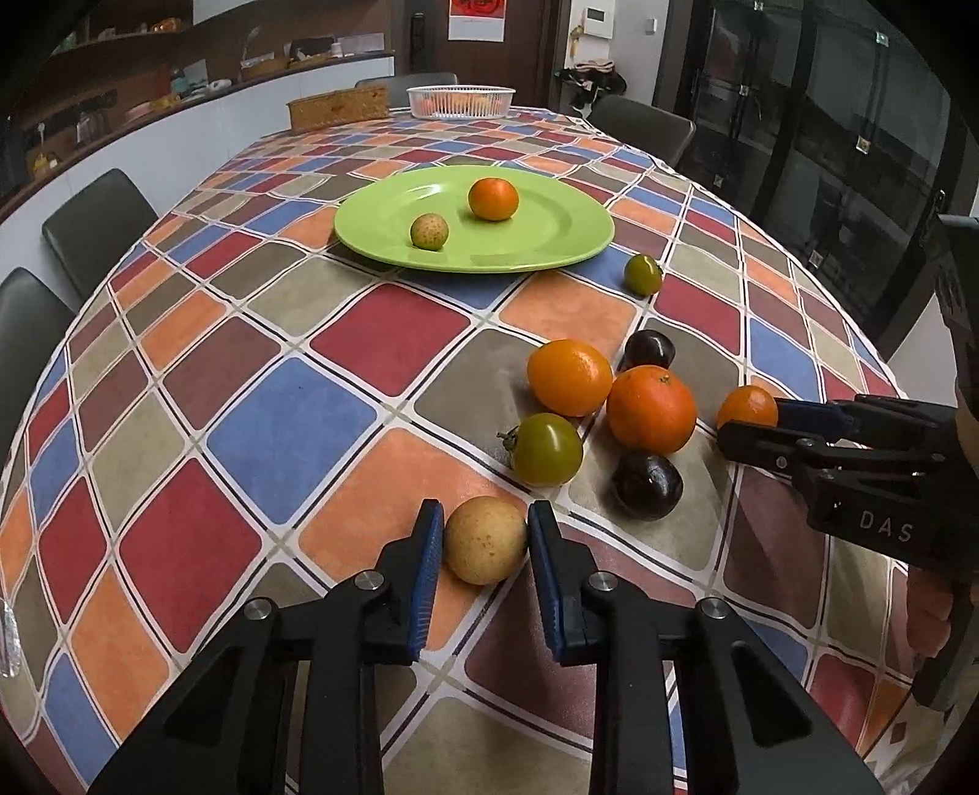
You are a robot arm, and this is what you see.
**Question:** Would you mind estimating how wide the green fruit at (x=545, y=448) is? Roughly is fine.
**Answer:** Probably around 0.03 m.

**Question:** How far does the camera sit from the tan speckled fruit at (x=484, y=531)? Roughly is fine.
**Answer:** Roughly 0.11 m.

**Question:** Depth reading at the green plate? Roughly is fine.
**Answer:** The camera is 0.27 m from the green plate.

**Question:** How much distance lies between the wicker box at (x=365, y=103) and the green plate at (x=555, y=227), point to point? Roughly is fine.
**Answer:** About 0.79 m, straight-line.

